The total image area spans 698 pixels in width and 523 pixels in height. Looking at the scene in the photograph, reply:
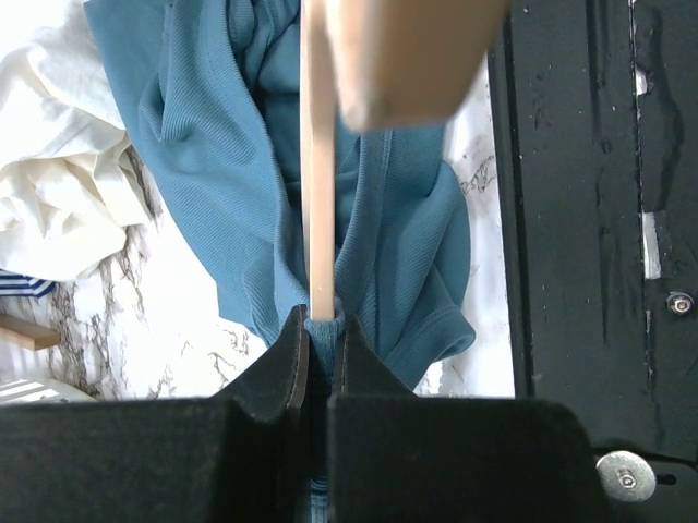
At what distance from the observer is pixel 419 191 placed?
24.6cm

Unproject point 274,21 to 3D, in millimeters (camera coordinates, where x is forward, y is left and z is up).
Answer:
(268, 49, 156)

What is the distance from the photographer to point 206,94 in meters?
0.254

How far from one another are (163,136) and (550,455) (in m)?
0.283

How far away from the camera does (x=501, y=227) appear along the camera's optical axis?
25.4cm

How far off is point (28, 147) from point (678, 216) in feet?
1.274

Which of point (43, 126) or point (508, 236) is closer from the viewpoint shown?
point (508, 236)

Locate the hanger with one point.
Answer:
(317,163)

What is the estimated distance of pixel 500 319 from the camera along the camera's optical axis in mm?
259

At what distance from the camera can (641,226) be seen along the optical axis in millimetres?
227

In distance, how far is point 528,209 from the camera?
24.8cm

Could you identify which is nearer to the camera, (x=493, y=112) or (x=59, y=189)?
(x=493, y=112)

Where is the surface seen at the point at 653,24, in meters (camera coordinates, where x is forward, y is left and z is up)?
(0.216, -0.154, 0.124)

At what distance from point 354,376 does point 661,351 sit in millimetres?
220

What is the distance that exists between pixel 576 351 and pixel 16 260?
43.7cm

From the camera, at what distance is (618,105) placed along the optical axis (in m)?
0.226

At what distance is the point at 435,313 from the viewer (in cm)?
22.9

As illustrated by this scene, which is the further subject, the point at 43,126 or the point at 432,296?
the point at 43,126
